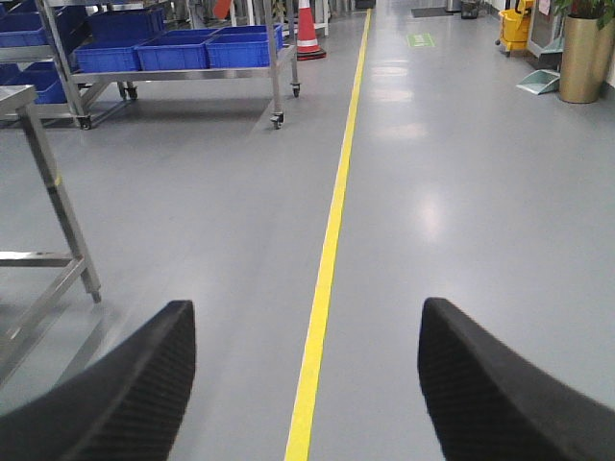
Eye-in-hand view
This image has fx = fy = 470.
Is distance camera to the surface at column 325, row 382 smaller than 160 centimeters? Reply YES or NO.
YES
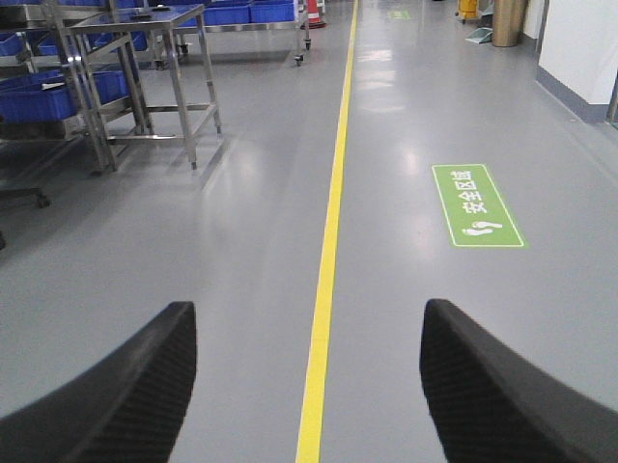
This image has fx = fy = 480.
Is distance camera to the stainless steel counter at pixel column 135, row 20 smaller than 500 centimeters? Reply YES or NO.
YES
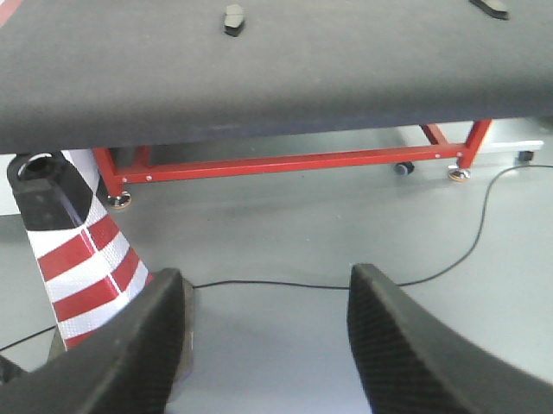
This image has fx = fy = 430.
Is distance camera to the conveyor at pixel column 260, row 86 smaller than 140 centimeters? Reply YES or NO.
YES
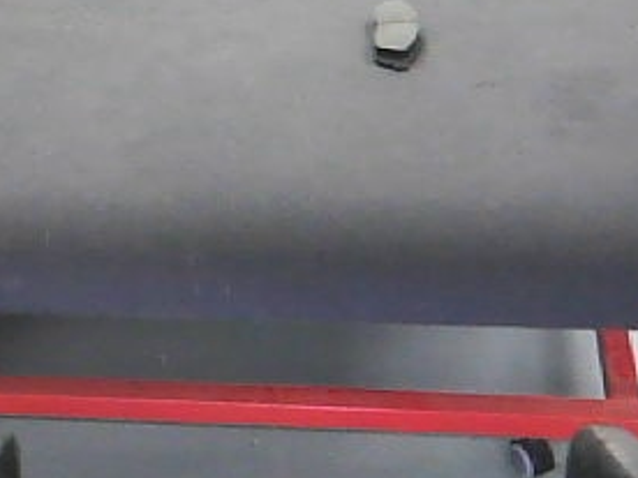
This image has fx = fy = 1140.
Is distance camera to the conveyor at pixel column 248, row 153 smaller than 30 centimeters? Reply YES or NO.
NO
